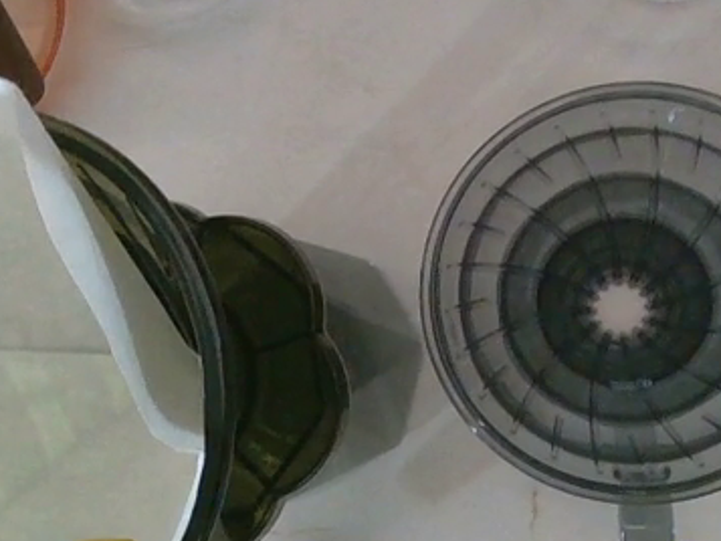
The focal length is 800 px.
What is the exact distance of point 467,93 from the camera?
0.298 metres

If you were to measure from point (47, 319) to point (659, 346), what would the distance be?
0.591 ft

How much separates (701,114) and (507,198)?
0.054m

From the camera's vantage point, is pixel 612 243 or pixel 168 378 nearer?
pixel 168 378

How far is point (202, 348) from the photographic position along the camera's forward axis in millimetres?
127

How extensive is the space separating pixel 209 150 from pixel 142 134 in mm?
32

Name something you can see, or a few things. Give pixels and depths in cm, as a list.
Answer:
- dripper [267, 376]: 20.1 cm

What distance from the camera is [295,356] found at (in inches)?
7.97

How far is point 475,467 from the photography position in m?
0.283

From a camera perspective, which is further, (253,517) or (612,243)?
(612,243)

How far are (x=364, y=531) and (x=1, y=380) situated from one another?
0.526ft

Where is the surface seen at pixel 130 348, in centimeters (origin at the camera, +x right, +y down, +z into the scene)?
(-3.5, 1.2, 12.0)

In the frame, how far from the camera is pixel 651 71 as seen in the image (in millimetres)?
279

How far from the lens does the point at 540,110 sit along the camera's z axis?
0.207 metres

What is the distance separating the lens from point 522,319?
0.784 feet

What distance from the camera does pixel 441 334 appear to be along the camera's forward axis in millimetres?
211

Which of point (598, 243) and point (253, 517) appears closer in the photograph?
point (253, 517)

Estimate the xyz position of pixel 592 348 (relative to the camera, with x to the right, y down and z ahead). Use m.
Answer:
(0.077, 0.026, 0.259)
